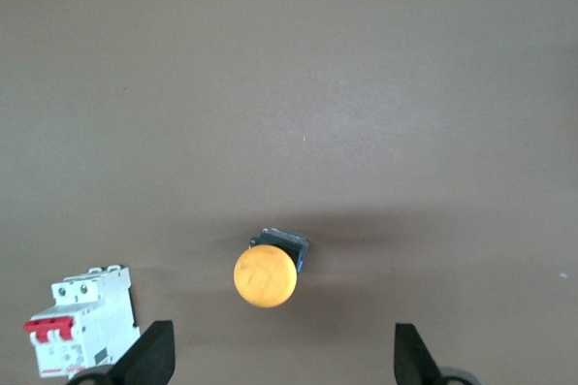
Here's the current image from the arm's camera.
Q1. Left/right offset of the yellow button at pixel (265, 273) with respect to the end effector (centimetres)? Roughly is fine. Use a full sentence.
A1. In the left-right direction, the yellow button at pixel (265, 273) is displaced from the claw by 2 centimetres left.

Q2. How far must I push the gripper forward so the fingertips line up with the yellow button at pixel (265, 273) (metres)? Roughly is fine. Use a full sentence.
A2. To be level with the yellow button at pixel (265, 273), the gripper must still advance 0.07 metres.

